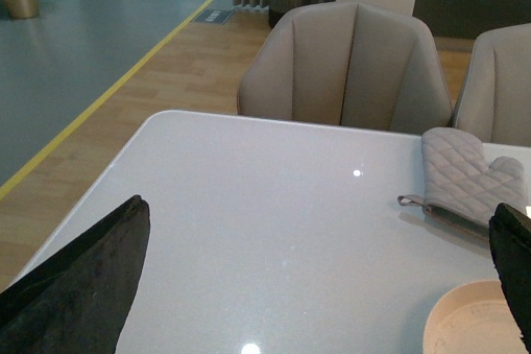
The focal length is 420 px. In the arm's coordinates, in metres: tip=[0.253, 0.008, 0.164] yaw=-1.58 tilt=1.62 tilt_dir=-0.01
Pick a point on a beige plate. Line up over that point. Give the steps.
Beige plate: pixel (467, 329)
Going straight down, the gripper lands: below the image
Offset right in the image ≈ 0.209 m
Offset up in the image ≈ 0.216 m
Image right, in the arm's axes = (cos(yaw), sin(yaw)) = (cos(-1.58), sin(-1.58)) = (-0.009, -1.000)
Image up, in the arm's axes = (-sin(yaw), cos(yaw)) = (1.000, -0.009)
Move = offset right * image right + offset up * image up = 0.209 * (-0.009, -1.000) + 0.216 * (1.000, -0.009) = (0.214, -0.211) m
Target = tip + move = (0.253, 0.008) + (0.214, -0.211) = (0.467, -0.203) m
Distance to move = sqrt(0.214^2 + (-0.211)^2) = 0.301 m
Lined up before the move (within 0.02 m)? 0.301 >= 0.02, so no
